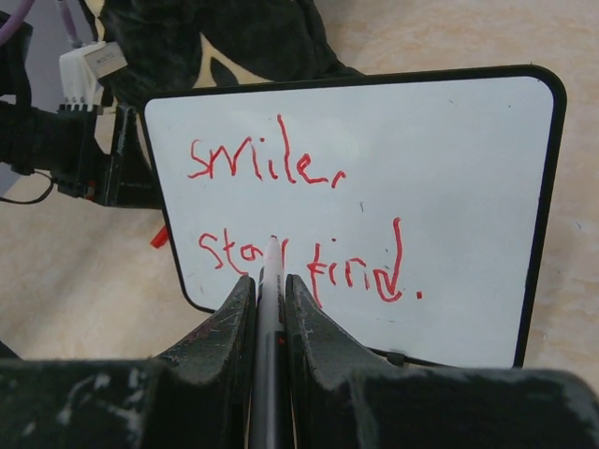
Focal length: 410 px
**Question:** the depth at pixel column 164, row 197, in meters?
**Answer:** Maybe 0.363 meters.

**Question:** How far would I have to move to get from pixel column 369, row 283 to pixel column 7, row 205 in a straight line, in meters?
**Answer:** Approximately 0.643 meters.

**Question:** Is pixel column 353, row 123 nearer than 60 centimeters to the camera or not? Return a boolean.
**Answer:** True

